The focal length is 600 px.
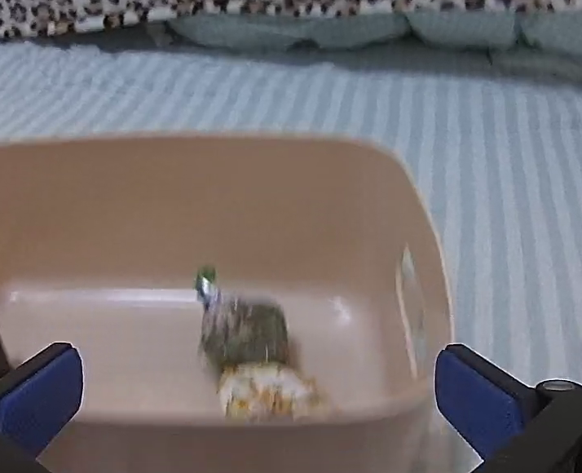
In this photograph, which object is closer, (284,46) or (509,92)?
(509,92)

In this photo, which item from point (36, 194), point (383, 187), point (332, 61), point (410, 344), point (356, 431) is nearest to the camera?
point (356, 431)

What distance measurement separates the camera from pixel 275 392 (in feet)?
0.99

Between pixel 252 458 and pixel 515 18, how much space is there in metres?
0.63

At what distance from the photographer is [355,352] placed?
0.36m

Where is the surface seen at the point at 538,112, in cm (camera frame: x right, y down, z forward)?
(26.0, -12.8, 59.3)

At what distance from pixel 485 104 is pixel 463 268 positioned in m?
0.26

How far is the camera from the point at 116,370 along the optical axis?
1.140 ft

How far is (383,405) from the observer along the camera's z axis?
19.0 cm

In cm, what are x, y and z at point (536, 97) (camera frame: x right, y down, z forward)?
(26.8, -14.8, 61.3)

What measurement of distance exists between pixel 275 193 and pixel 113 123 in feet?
0.94

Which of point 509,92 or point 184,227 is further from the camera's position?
point 509,92

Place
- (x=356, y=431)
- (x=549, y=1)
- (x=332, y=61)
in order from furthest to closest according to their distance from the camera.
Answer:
(x=332, y=61), (x=549, y=1), (x=356, y=431)

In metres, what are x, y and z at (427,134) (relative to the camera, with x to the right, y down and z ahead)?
(0.129, -0.096, 0.561)

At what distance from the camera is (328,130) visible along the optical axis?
571mm

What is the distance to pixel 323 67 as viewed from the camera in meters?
0.68

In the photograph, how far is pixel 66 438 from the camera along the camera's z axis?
0.20 m

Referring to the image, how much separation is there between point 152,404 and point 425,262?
171 mm

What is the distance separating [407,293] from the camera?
1.001ft

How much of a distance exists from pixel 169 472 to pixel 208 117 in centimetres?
43.5

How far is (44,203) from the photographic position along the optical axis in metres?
0.37

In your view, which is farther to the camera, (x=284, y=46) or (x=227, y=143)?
(x=284, y=46)

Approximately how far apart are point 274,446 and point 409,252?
0.14 meters
